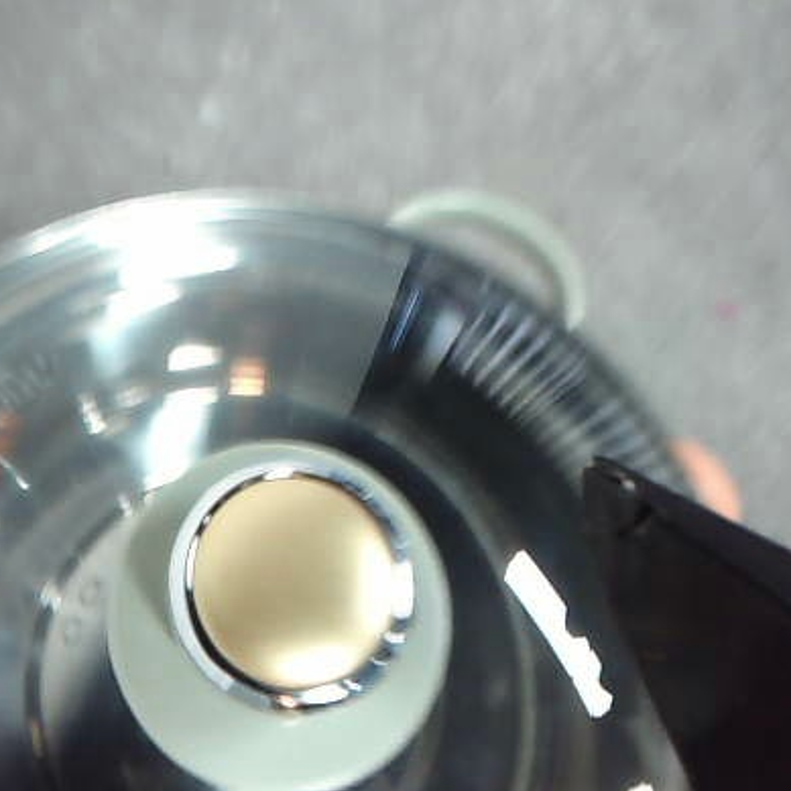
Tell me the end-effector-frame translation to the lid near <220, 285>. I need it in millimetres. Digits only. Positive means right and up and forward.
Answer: [-17, -20, 149]
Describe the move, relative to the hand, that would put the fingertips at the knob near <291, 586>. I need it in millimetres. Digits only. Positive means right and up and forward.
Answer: [3, -38, 29]
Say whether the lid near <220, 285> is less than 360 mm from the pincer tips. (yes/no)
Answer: Yes
